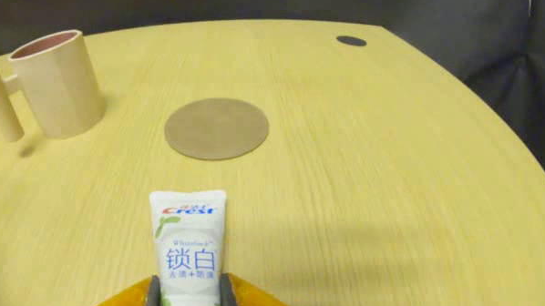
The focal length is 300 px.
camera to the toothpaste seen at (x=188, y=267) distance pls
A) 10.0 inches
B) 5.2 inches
B)
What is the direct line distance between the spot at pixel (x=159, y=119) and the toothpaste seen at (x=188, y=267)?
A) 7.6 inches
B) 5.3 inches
A)
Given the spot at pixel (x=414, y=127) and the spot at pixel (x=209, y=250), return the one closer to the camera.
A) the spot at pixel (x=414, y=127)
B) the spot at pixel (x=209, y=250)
B)
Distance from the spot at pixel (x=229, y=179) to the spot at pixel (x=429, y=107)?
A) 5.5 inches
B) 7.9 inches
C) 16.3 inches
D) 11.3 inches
D)
